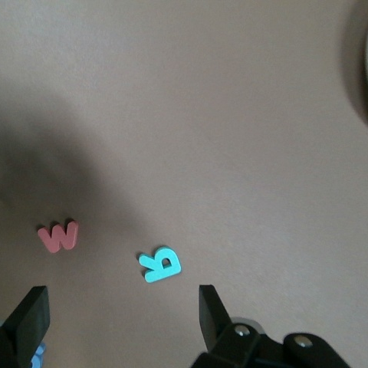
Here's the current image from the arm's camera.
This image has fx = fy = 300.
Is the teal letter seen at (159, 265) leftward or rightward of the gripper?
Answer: Right
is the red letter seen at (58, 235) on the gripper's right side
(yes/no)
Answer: No
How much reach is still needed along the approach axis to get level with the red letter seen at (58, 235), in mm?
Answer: Approx. 109 millimetres
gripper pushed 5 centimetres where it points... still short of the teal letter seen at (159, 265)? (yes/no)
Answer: Yes
